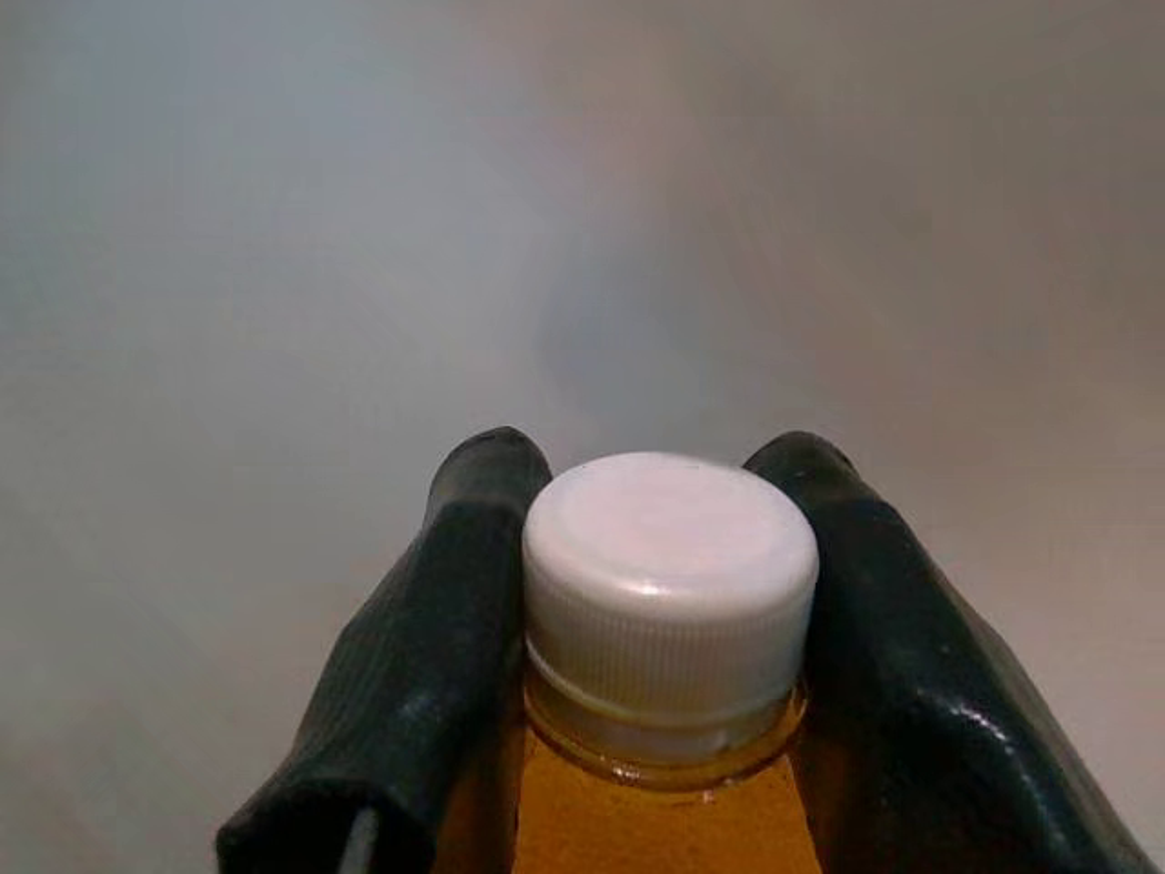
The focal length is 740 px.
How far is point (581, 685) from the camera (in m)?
0.06
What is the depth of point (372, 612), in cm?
6.1
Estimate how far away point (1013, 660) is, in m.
0.06
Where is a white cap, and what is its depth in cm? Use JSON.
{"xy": [674, 563], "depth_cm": 6.3}
